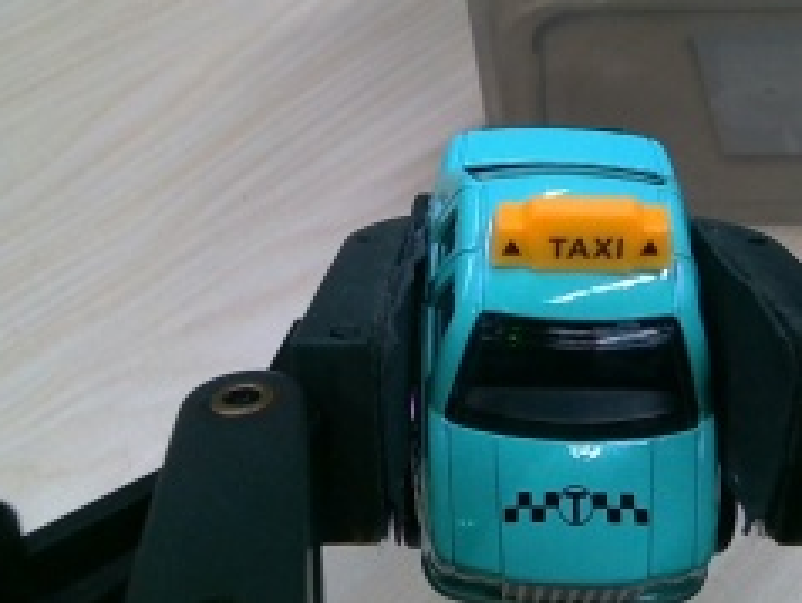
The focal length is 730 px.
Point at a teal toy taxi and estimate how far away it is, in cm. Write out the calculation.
Location: (567, 463)
Opposite edges: (422, 370), (709, 370)
Apparent size = 709 - 422 = 287 px
Real size ≈ 3.3 cm
Depth = focal length × real size / apparent size = 730 × 3.3 / 287 = 8.4 cm
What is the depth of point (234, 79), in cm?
29.0
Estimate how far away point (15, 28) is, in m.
0.32
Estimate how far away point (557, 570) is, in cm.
8.1
